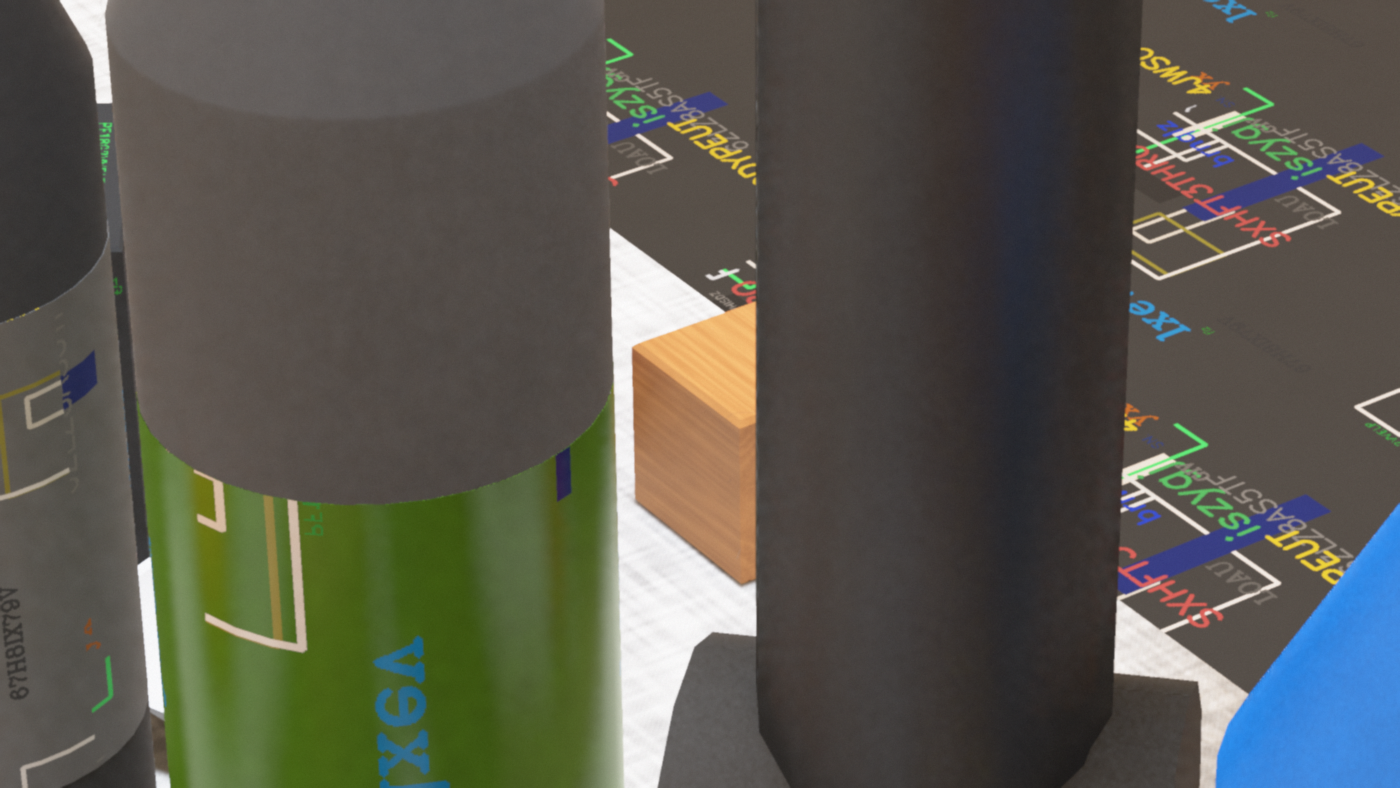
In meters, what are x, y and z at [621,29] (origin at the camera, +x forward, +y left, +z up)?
(3.250, 0.053, 0.246)

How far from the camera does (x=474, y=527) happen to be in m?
0.86

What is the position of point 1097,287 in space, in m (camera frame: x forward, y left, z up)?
(0.699, -0.058, 0.015)

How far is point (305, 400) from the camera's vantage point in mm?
842

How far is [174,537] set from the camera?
87.8 centimetres

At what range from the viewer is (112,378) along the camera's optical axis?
954 millimetres

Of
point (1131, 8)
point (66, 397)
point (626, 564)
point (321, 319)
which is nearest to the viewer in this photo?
point (1131, 8)

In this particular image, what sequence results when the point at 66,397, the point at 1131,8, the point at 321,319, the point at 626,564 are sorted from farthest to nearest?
the point at 626,564 > the point at 66,397 > the point at 321,319 > the point at 1131,8

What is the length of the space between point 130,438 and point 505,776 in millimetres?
235

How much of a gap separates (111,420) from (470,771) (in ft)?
0.40

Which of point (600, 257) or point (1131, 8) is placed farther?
point (600, 257)

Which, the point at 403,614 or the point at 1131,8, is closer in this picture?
the point at 1131,8

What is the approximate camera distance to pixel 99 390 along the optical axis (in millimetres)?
947

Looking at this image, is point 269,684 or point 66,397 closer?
point 269,684

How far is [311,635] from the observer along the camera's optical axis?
2.846 ft

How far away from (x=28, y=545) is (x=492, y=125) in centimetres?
17.4

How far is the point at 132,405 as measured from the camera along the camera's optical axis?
1.09 meters

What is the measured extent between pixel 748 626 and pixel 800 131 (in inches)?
16.46

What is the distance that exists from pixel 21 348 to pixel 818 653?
0.25m

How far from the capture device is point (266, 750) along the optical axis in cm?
88.6

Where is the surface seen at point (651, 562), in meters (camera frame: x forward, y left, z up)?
(1.117, 0.011, -0.039)

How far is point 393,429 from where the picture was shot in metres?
0.84

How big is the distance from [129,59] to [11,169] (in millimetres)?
82
